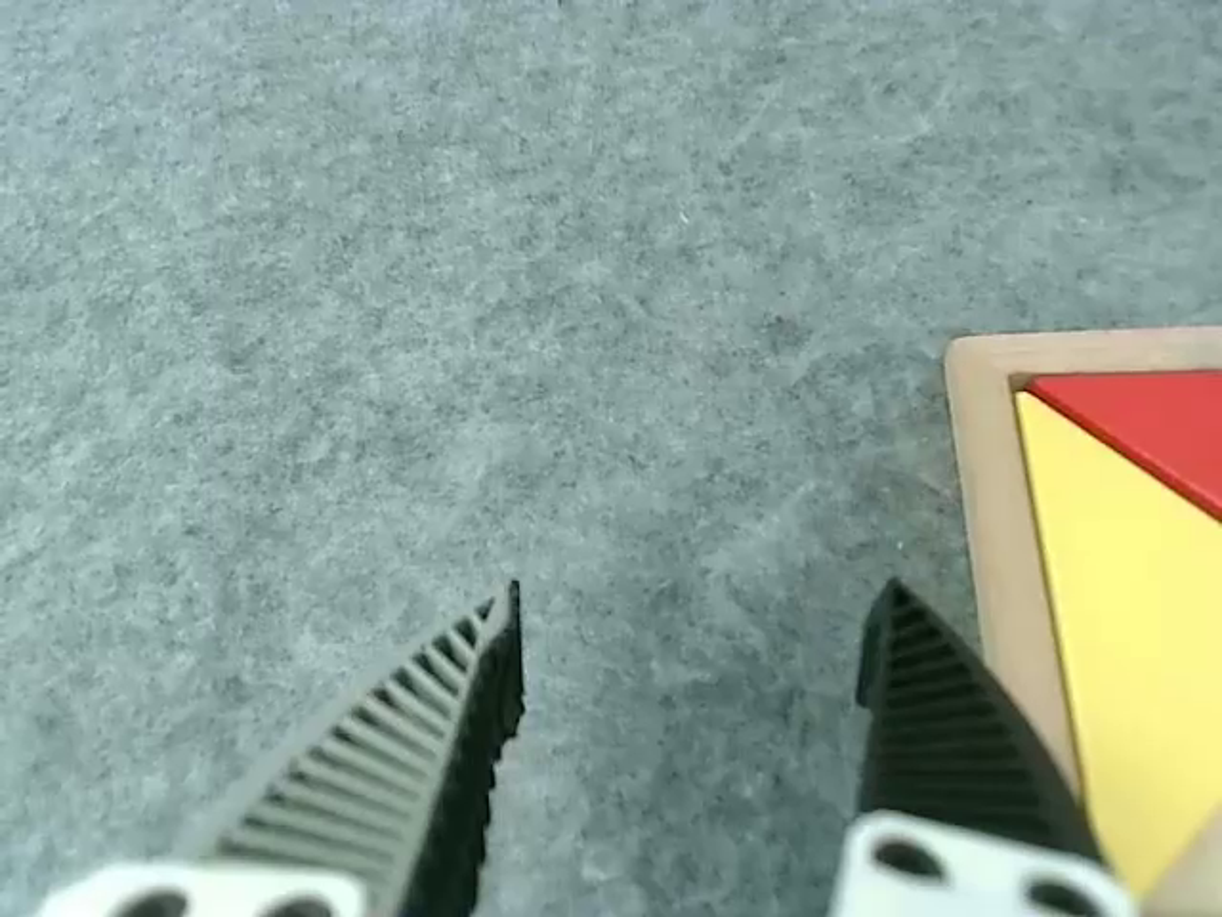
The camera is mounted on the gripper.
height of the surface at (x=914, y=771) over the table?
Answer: ~2.9 inches
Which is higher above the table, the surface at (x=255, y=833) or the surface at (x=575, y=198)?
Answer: the surface at (x=255, y=833)
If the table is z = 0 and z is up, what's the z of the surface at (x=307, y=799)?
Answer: ~3.3 inches
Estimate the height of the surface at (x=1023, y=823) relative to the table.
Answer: ~3.1 inches
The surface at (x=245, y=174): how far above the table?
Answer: ~0.0 inches
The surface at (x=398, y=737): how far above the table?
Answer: ~3.0 inches
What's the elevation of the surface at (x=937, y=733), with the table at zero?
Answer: ~2.7 inches
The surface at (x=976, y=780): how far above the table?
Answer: ~2.9 inches
